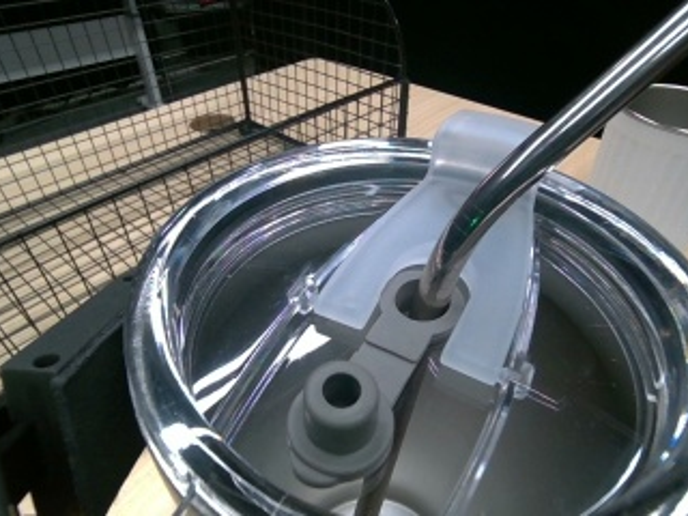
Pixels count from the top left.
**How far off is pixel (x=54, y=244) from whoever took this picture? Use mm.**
355 millimeters

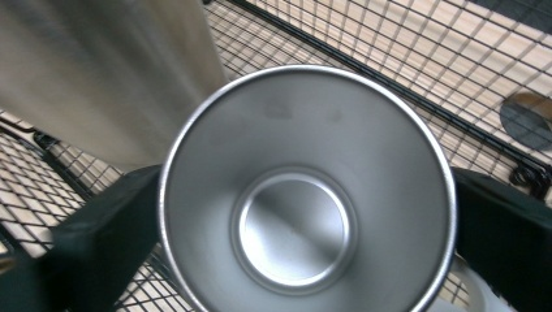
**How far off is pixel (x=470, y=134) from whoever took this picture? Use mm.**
201 millimeters

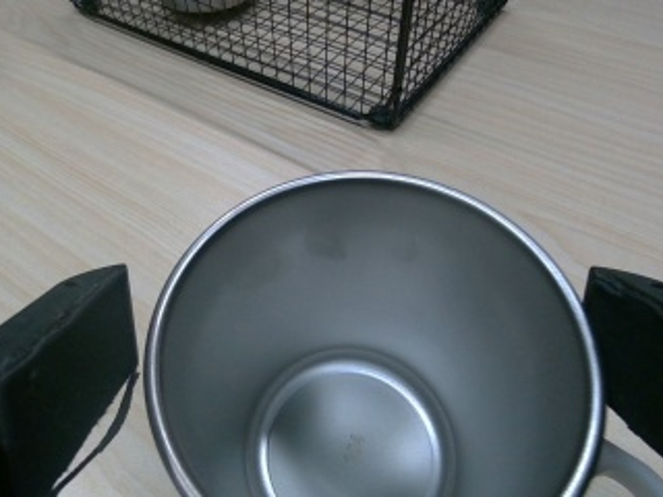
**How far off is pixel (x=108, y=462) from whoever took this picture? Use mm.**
166 millimeters

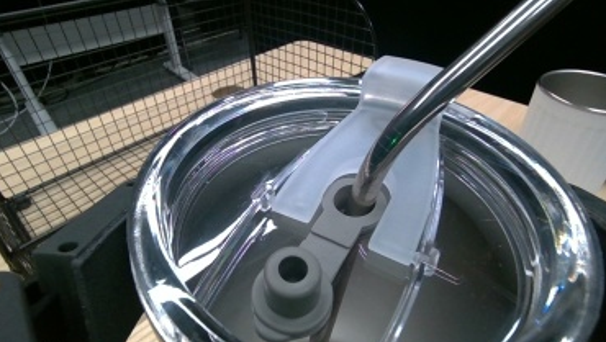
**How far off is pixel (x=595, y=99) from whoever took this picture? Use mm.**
323 millimeters

